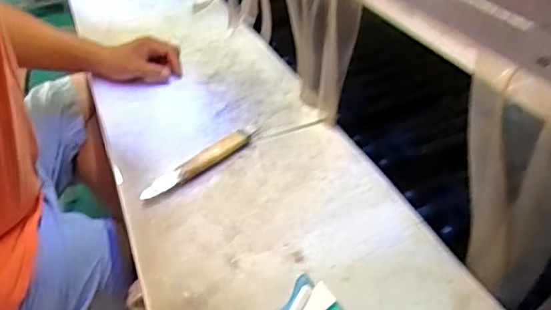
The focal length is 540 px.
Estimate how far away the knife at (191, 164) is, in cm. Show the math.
Edge pixels: (140, 200), (255, 128)
Actual size parallel to the image plane ≈ 16.7 cm
Size in the image = √((255 - 140)² + (200 - 128)²) = 136 px
Depth = focal length · actual size / size in the image = 540 · 16.7 / 136 = 66.3 cm
